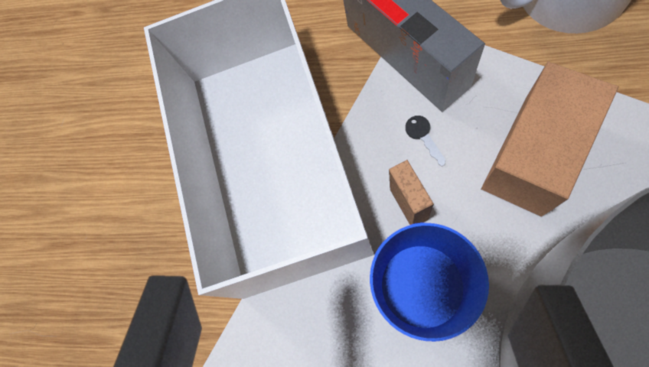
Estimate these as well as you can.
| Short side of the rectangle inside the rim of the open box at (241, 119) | 4 inches |
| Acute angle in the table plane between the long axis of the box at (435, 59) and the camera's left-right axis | 50 degrees |
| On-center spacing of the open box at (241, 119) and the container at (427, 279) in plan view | 6 inches |
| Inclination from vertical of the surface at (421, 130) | 90 degrees |
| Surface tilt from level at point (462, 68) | 89 degrees |
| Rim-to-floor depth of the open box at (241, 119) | 3 inches |
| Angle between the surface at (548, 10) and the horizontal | 90 degrees |
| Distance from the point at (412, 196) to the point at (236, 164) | 6 inches |
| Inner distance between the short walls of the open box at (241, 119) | 7 inches |
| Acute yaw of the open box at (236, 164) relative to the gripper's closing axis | 71 degrees |
